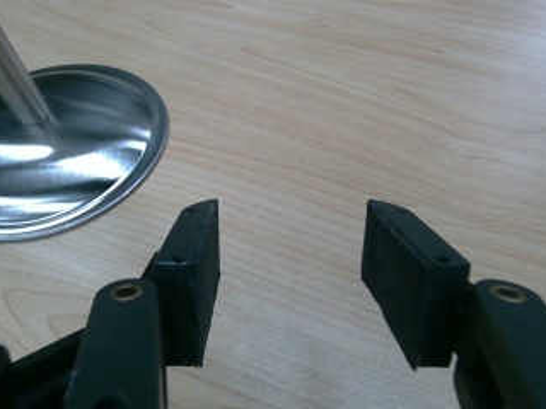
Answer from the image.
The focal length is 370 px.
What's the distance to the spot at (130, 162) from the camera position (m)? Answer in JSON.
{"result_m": 0.211}

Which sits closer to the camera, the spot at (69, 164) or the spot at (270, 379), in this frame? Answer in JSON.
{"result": "spot at (270, 379)"}

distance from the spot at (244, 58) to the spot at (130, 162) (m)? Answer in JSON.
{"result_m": 0.123}

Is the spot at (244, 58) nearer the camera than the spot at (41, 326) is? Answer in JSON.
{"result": false}

